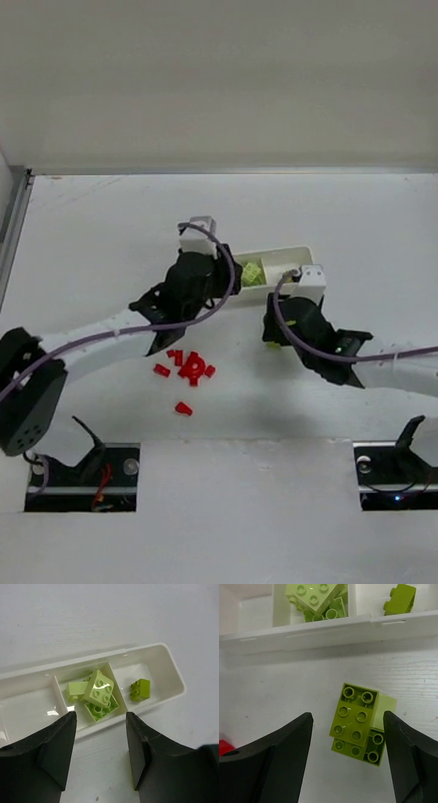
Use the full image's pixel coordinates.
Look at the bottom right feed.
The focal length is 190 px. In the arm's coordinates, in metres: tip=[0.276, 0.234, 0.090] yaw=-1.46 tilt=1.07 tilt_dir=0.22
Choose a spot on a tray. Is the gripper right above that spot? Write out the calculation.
Tray: pixel (319, 633)
Spot straight below the gripper: (351, 716)
Gap right in the image ≈ -0.032 m
Gap up in the image ≈ 0.080 m
Image right, in the arm's axes = (cos(yaw), sin(yaw)) = (cos(-1.46), sin(-1.46)) = (0.111, -0.994)
Image up, in the arm's axes = (-sin(yaw), cos(yaw)) = (0.994, 0.111)
Move = gap right × image right + gap up × image up = -0.032 × (0.111, -0.994) + 0.080 × (0.994, 0.111) = (0.076, 0.041) m
New position = tip + move = (0.276, 0.234) + (0.076, 0.041) = (0.352, 0.275) m
Distance to move = √(0.076² + 0.041²) = 0.086 m
Lined up (within 0.02 m)? 0.086 ≥ 0.02, so no
